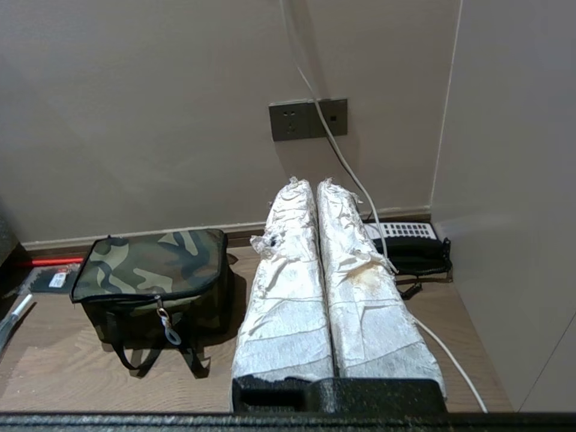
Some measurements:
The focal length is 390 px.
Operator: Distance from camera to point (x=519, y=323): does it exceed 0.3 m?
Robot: yes
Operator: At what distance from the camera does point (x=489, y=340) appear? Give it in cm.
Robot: About 77.0 cm from the camera.
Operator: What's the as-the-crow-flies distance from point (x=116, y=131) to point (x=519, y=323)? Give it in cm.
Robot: Approximately 90.3 cm.
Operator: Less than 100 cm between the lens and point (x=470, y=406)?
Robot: yes
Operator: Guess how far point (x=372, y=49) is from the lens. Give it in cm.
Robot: That's 79.6 cm.
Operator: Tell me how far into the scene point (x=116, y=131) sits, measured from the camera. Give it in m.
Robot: Close to 0.887 m.
